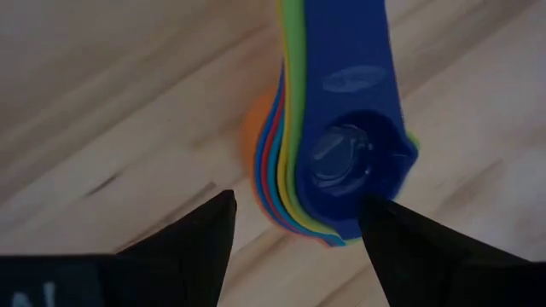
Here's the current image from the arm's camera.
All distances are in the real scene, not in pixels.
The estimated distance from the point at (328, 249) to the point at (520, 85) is 22.2 cm.
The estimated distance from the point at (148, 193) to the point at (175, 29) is 9.4 cm.
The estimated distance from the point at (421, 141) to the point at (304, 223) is 14.7 cm.
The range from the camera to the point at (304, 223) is 12.7 cm.
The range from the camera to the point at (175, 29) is 14.6 cm.
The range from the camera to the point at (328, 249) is 22.2 cm.
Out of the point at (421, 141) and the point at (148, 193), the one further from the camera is the point at (421, 141).
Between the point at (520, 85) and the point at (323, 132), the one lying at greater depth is the point at (520, 85).
